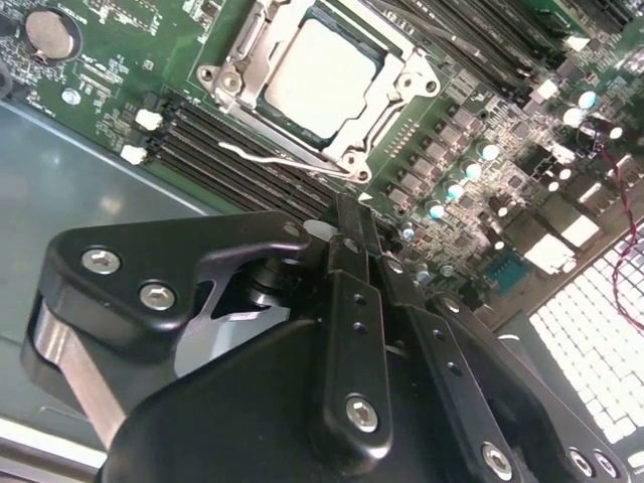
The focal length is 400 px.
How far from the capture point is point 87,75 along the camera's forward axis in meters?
0.195

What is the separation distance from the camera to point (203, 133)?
0.206 metres

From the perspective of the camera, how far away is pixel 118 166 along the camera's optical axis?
8.29 inches

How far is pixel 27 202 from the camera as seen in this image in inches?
8.90

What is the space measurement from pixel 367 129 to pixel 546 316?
140 millimetres

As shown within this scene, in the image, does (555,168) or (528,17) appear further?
(555,168)

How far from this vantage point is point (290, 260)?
109mm

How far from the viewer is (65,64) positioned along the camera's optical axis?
0.192 meters

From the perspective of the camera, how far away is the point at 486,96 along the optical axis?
0.655ft

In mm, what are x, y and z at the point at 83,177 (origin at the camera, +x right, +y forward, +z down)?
(-128, 212, -33)

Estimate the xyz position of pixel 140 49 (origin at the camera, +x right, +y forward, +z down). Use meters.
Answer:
(-0.086, 0.189, -0.091)

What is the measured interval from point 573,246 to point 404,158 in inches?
4.01

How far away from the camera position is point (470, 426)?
69mm

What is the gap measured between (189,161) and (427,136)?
12.7 cm

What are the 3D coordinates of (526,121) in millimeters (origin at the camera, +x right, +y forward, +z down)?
(108, 206, -62)

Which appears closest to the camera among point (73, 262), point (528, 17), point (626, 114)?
point (73, 262)

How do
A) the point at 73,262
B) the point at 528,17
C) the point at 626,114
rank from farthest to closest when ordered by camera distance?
the point at 626,114 > the point at 528,17 > the point at 73,262

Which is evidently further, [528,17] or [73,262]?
[528,17]

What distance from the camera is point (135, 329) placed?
0.065 metres

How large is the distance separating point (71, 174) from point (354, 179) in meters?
0.153

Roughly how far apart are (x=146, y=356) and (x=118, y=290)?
0.041 feet

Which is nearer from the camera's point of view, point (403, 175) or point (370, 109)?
point (370, 109)

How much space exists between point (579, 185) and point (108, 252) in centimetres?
23.1
